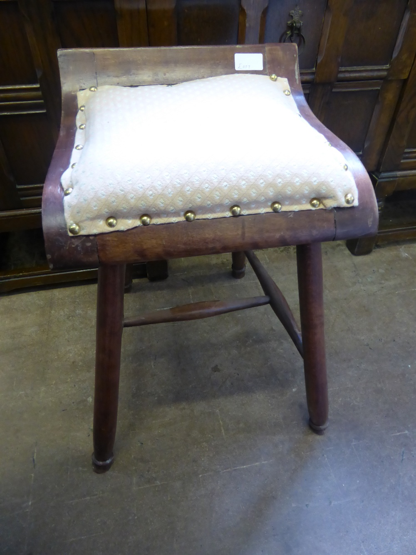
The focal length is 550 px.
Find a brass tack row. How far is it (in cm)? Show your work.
Position in the image: (192, 216)
Endpoints: (68, 227), (352, 202)
Apparent size = sqrt((352 - 68)^2 + (227 - 202)^2) = 285 px
Real size: about 34.3 cm
Distance from the camera = focal length * real size / apparent size = 550 * 34.3 / 285 = 66.2 cm
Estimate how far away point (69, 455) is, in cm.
94.3
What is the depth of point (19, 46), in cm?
92.9
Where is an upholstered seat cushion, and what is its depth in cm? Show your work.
Position in the image: (196, 153)
Endpoints: (72, 158), (338, 151)
Apparent size = sqrt((338 - 72)^2 + (158 - 151)^2) = 266 px
Real size: about 32.5 cm
Distance from the camera = focal length * real size / apparent size = 550 * 32.5 / 266 = 67.2 cm
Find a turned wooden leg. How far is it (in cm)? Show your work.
Position in the image: (107, 362)
Endpoints: (102, 471), (112, 266)
Apparent size = sqrt((112 - 102)^2 + (471 - 266)^2) = 205 px
Real size: about 29.7 cm
Distance from the camera = focal length * real size / apparent size = 550 * 29.7 / 205 = 79.7 cm
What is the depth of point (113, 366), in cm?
80.2
